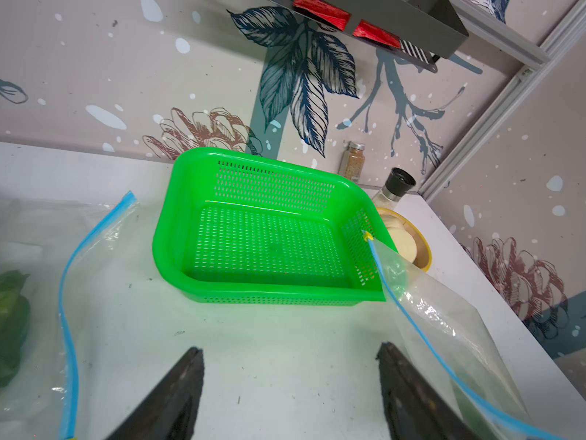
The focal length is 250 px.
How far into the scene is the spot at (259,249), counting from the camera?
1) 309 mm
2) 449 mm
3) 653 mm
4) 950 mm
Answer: 2
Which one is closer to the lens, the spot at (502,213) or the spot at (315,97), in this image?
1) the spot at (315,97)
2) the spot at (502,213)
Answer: 1
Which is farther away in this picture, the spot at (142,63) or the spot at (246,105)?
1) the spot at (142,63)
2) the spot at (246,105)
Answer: 2
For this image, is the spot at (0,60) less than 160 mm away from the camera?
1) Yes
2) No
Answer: 2
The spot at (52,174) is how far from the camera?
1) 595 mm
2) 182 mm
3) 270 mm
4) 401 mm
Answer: 4
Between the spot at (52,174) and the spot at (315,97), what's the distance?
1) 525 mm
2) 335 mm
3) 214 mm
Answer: 1
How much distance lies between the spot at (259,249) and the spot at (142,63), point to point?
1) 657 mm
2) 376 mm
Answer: 2
